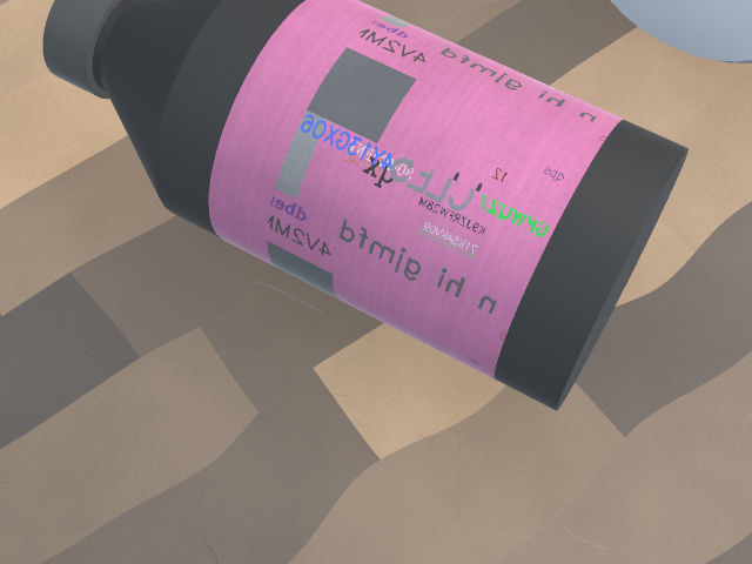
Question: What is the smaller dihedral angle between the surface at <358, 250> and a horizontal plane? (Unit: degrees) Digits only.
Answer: 65

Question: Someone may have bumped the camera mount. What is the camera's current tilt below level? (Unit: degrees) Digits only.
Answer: 63

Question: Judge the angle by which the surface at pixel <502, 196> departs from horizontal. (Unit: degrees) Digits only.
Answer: 18

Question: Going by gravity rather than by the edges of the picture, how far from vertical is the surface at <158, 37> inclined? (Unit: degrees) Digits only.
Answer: 53

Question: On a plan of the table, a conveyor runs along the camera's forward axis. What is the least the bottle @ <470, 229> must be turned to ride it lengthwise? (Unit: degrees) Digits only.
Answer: 60

